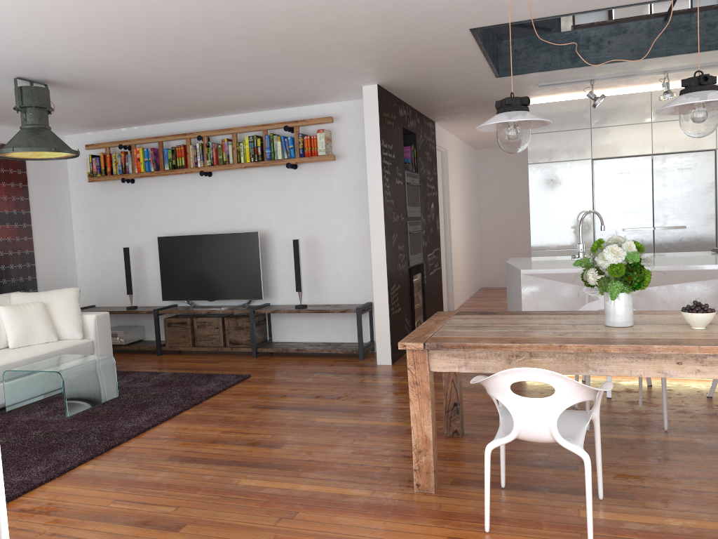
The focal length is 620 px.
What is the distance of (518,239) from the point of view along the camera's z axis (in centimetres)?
1114

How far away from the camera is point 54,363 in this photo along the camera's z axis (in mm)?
4755

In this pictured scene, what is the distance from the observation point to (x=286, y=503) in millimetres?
2938

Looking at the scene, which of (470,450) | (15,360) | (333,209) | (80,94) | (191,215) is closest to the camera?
(470,450)

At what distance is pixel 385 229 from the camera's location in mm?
5577

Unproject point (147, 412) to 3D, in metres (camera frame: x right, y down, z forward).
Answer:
(-1.53, 1.03, 4.50)

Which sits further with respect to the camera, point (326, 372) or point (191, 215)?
point (191, 215)

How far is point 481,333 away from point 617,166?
409cm

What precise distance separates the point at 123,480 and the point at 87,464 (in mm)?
394

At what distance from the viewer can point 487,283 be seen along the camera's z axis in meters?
11.4

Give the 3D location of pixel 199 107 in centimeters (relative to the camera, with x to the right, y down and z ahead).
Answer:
(-155, -158, 604)

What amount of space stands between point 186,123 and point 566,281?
4.32 m

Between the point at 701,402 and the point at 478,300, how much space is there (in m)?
5.58

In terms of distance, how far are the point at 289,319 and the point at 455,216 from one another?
138 inches

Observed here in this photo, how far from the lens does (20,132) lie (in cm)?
459

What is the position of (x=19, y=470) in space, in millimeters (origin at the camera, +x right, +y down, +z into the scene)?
(-1910, 1130, 3496)

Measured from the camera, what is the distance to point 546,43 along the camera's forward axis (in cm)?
527

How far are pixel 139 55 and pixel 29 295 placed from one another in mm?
2700

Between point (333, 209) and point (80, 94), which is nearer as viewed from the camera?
point (80, 94)

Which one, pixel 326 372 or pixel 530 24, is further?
pixel 326 372

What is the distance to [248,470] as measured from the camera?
3367mm

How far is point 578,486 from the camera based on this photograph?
116 inches

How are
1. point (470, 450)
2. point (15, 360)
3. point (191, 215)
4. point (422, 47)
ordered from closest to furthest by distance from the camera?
point (470, 450) < point (422, 47) < point (15, 360) < point (191, 215)
